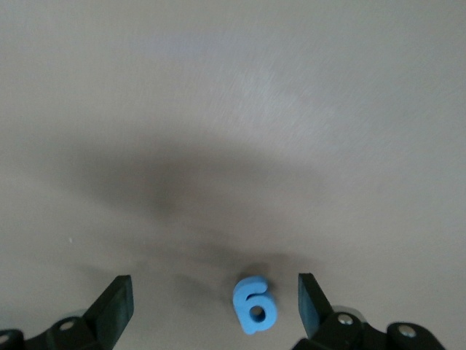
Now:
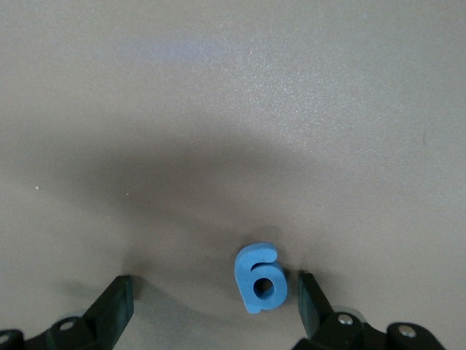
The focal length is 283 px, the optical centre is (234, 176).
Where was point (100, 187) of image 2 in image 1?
[126, 244]
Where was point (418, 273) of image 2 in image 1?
[374, 297]
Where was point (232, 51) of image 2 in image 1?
[221, 141]
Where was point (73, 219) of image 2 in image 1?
[106, 269]
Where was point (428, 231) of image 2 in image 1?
[380, 265]
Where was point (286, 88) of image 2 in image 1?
[263, 166]
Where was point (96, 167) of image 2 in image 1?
[122, 230]
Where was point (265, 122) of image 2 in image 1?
[249, 191]
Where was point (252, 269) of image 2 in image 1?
[247, 299]
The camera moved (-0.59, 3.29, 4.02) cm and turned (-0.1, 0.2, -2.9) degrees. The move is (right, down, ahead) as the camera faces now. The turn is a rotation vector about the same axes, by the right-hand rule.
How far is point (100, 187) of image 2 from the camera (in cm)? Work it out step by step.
In image 1: (126, 244)
Lens distortion: small
Without the rotation = (126, 244) rotated by (0.1, -0.2, 2.9) degrees = (122, 238)
Disparity in y = 238 − 187 = 51 px
Pixels from centre = 238 − 176 = 62 px
Depth = (focal length × move down − pixels from centre × move ahead) ÷ disparity = (283 × 3.29 − 62 × 4.02) ÷ 51 = (931.07 − 249.24) ÷ 51 = 681.83 ÷ 51 = 13.4 cm
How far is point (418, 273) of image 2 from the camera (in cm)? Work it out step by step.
In image 1: (374, 297)
Lens distortion: small
Without the rotation = (374, 297) rotated by (0.1, -0.2, 2.9) degrees = (366, 303)
Disparity in x = 366 − 418 = -52 px
Pixels from centre = 366 − 234 = 132 px
Depth = (focal length × move right − pixels from centre × move ahead) ÷ disparity = (283 × (-0.59) − 132 × 4.02) ÷ (-52) = (-166.97 − 530.64) ÷ (-52) = -697.61 ÷ (-52) = 13.4 cm
